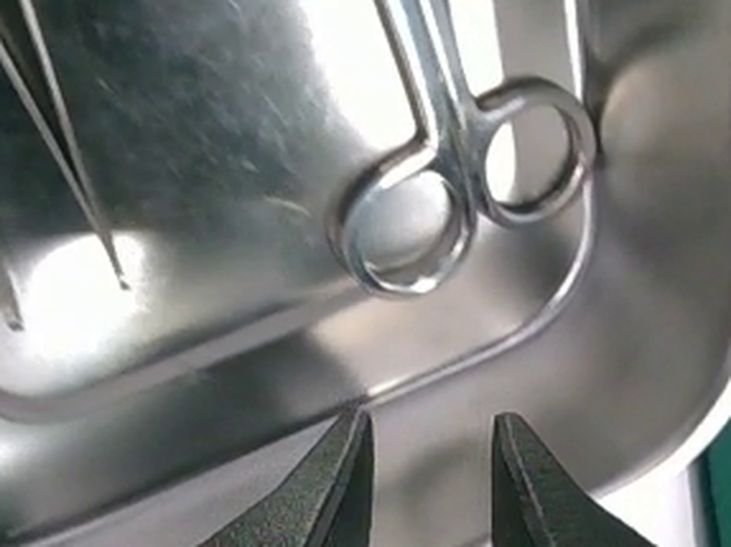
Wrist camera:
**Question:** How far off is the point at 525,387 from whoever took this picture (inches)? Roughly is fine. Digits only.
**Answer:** 8

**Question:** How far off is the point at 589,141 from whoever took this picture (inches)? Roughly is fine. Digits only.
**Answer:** 7

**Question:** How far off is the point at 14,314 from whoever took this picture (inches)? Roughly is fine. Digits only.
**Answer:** 6

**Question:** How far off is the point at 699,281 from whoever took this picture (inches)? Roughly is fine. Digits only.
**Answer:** 7

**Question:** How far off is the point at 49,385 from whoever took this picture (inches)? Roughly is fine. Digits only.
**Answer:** 7

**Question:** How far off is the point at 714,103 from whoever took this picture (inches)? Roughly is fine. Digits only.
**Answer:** 6

